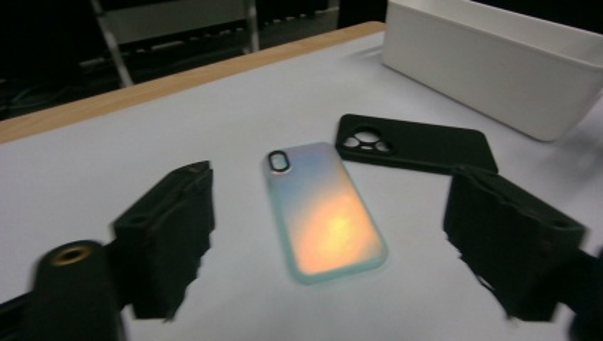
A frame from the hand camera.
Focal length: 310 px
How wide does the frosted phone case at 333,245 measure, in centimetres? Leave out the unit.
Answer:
7.8
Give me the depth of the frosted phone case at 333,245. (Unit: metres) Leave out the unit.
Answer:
0.248
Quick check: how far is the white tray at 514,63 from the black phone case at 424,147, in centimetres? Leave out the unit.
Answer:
13.7
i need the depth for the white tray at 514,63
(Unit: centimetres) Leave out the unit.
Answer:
33.4
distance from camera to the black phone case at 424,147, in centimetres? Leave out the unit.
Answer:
32.7
